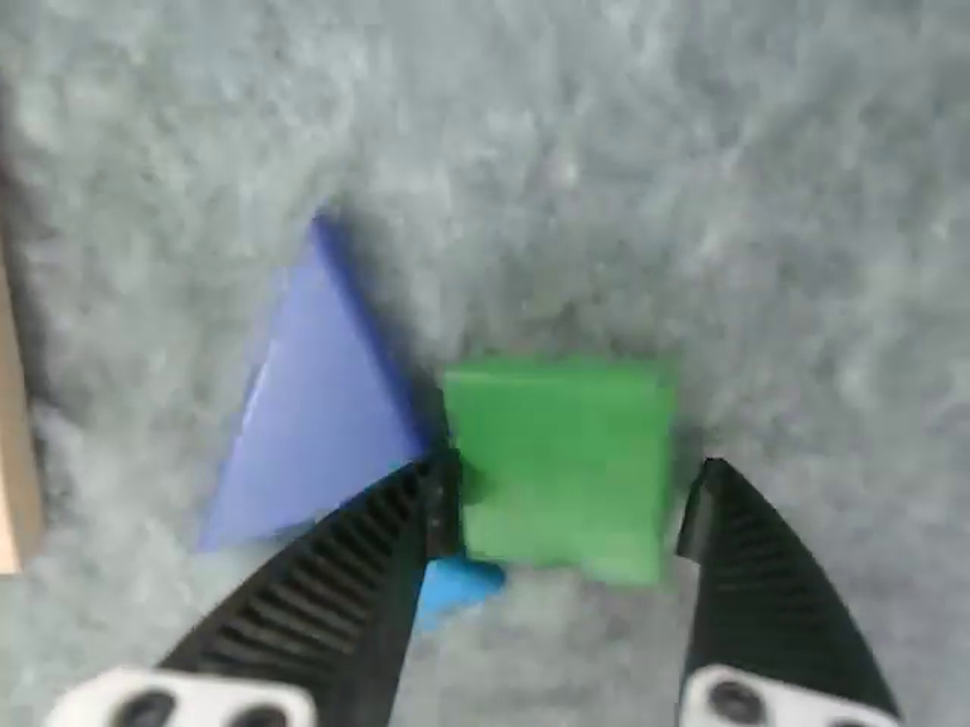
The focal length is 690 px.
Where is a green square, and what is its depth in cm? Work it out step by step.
Location: (564, 439)
Opposite edges: (466, 464), (668, 474)
Size in pixels = sqrt((668 - 466)^2 + (474 - 464)^2) = 202 px
Real size: about 3.3 cm
Distance = focal length * real size / size in pixels = 690 * 3.3 / 202 = 11.3 cm
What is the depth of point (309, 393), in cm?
11.1
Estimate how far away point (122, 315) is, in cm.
11.3
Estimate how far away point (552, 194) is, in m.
0.103
